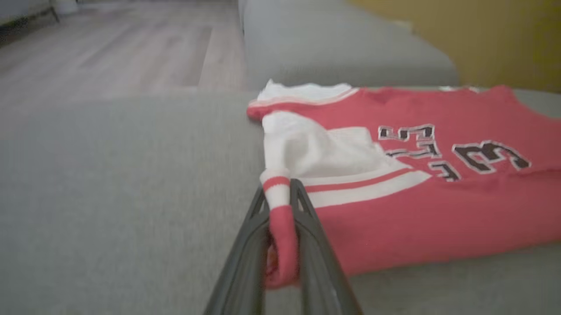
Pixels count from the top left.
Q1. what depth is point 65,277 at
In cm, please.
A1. In camera coordinates, point 65,277 has a depth of 12.6 centimeters.

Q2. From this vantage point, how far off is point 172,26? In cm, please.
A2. The distance from the camera to point 172,26 is 188.3 centimeters.

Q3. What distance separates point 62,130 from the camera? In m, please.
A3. Looking through the camera, point 62,130 is about 0.238 meters away.

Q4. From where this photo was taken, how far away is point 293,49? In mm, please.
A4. The distance between the lens and point 293,49 is 527 millimeters.

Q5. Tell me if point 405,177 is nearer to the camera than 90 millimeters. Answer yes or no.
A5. no

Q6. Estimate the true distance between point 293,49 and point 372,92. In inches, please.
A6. In the real scene, point 293,49 and point 372,92 are separated by 12.7 inches, point to point.

